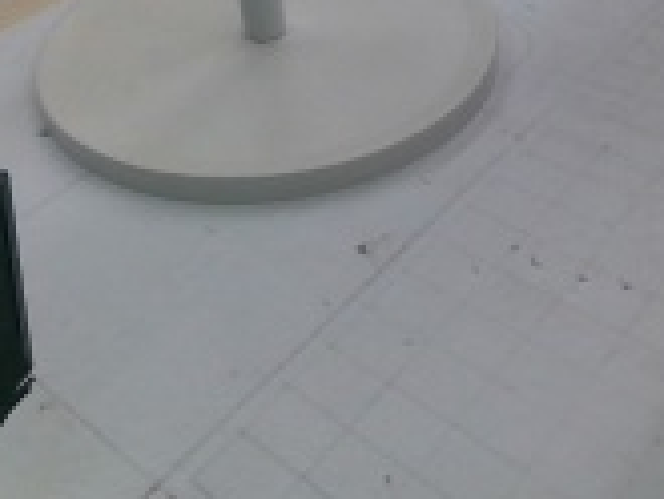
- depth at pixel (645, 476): 24.3 centimeters
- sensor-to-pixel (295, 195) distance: 33.3 centimeters
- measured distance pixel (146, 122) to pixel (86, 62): 6.1 centimeters
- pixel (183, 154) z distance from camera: 34.1 centimeters
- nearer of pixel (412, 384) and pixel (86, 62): pixel (412, 384)
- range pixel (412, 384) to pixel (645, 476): 7.0 centimeters
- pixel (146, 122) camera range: 35.7 centimeters
